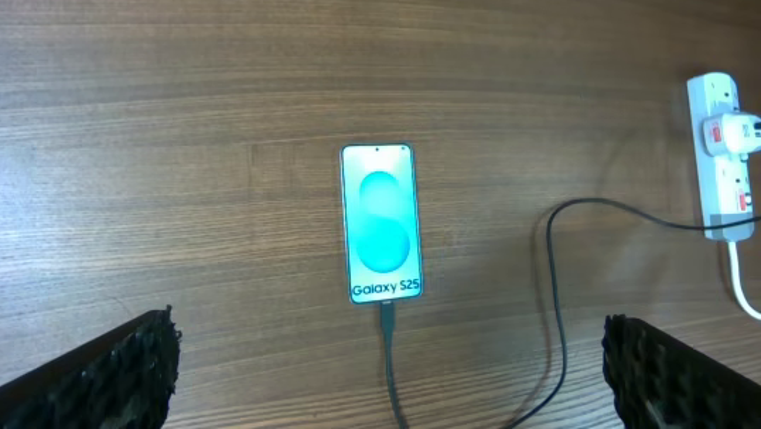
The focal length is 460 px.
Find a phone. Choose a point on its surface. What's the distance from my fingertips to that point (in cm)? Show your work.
Where the fingertips would meet: pixel (395, 337), depth ≈ 9.5 cm
Phone: pixel (378, 164), depth ≈ 43.6 cm
Ahead = object depth - fingertip depth = 43.6 - 9.5 = 34.1 cm
Right of the fingertips ≈ -1.9 cm
Down from the fingertips ≈ -4.4 cm
Straight-line distance = sqrt(ahead^2 + right^2 + down^2) = sqrt(34.1^2 + (-1.9)^2 + (-4.4)^2) = 34.4 cm
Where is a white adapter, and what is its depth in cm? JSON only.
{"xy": [727, 136], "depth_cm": 51.8}
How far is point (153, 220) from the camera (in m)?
0.38
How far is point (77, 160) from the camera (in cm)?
36.9
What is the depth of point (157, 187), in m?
0.39
